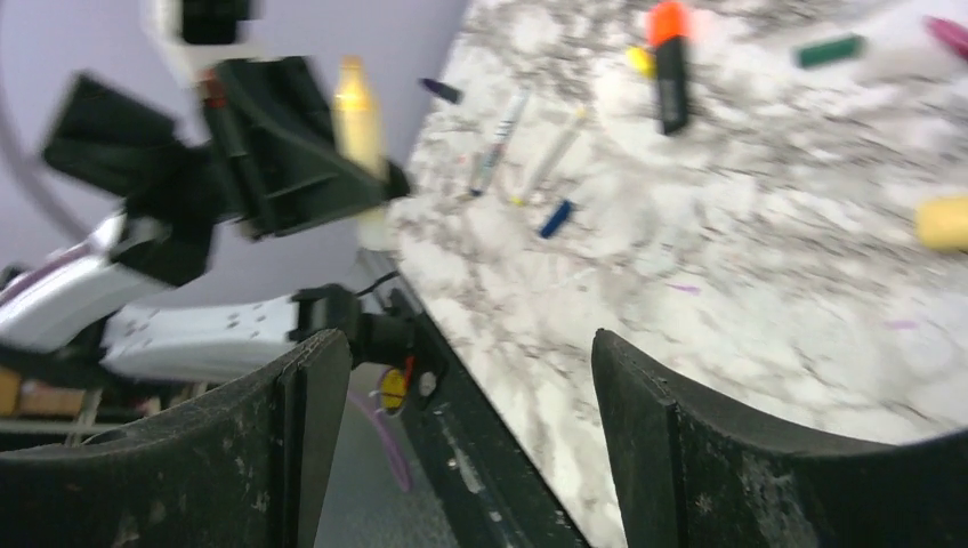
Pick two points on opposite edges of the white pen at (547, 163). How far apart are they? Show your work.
Real span ≈ 11.0 cm
Endpoints: (517, 204), (585, 112)
Apparent span = √((585 − 517)² + (204 − 112)²) = 114 px
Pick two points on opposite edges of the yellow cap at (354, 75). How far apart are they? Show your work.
Real span ≈ 2.9 cm
Endpoints: (354, 56), (354, 110)
Apparent span = 110 − 56 = 54 px
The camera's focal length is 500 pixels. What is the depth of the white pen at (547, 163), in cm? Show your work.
Distance = focal length × real span ÷ apparent span = 500 × 11.0 ÷ 114 = 48.2 cm
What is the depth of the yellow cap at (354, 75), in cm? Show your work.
Distance = focal length × real span ÷ apparent span = 500 × 2.9 ÷ 54 = 26.9 cm
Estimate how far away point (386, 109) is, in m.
0.782
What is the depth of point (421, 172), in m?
0.729
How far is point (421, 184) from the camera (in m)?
0.720
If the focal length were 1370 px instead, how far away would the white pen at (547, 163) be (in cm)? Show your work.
Distance = focal length × real span ÷ apparent span = 1370 × 11.0 ÷ 114 = 132.2 cm
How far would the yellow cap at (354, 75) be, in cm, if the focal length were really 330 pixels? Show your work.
Distance = focal length × real span ÷ apparent span = 330 × 2.9 ÷ 54 = 17.7 cm
